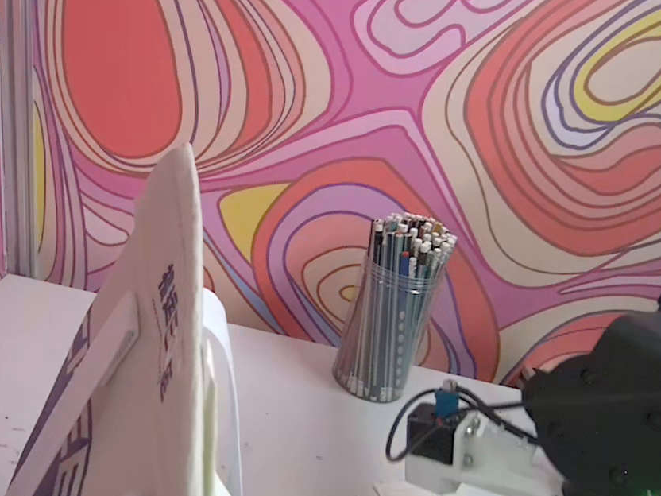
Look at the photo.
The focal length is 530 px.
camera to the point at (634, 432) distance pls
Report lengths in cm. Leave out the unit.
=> 26.5
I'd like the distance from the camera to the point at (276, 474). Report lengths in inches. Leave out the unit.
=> 19.4
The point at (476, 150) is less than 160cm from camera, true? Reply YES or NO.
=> YES.
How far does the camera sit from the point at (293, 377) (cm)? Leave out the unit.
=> 64.0
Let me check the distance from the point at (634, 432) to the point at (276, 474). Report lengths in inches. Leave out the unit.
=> 12.3
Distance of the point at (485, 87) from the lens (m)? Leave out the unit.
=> 0.682
